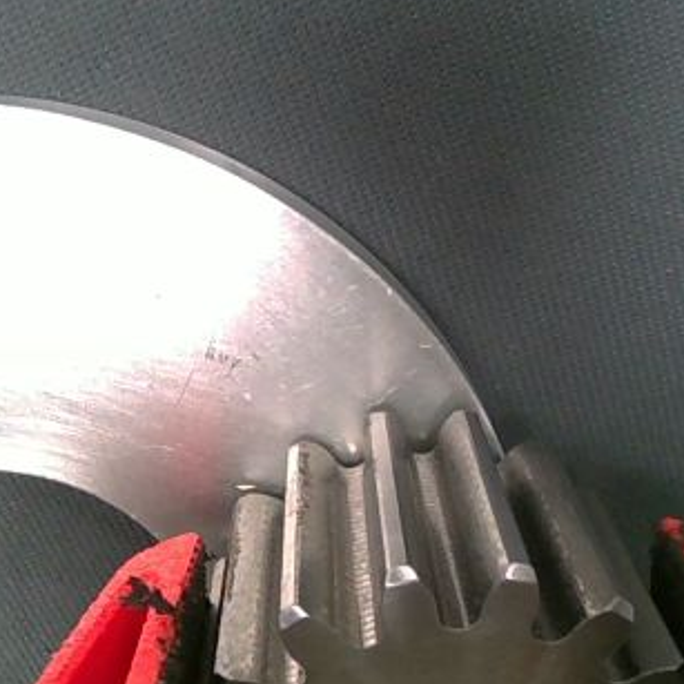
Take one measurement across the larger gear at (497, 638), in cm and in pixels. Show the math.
Real size ≈ 4.2 cm
Edge pixels: (217, 638), (669, 638)
Size in pixels = 669 - 217 = 452 px
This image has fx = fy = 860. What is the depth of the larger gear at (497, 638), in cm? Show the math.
Depth = focal length × real size / size in pixels = 860 × 4.2 / 452 = 8.0 cm
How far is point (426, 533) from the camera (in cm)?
8.5
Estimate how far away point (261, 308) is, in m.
0.099
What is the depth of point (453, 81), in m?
0.097
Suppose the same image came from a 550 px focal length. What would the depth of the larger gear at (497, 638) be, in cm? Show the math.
Depth = focal length × real size / size in pixels = 550 × 4.2 / 452 = 5.1 cm
